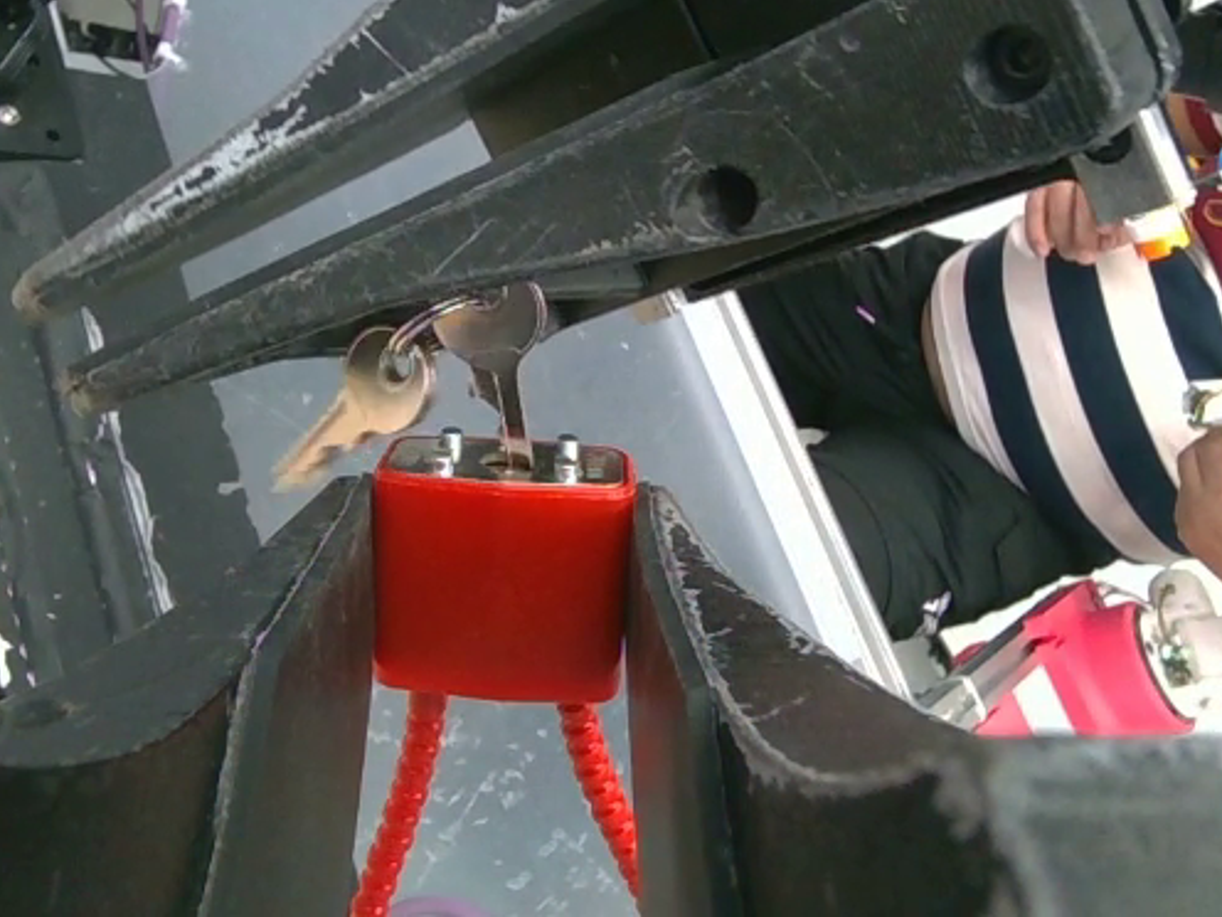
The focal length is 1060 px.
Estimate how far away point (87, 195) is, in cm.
46.8
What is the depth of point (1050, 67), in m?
0.103
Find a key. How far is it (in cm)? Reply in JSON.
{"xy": [380, 405], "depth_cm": 14.9}
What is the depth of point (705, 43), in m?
0.123
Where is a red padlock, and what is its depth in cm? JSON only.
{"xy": [496, 521], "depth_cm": 12.7}
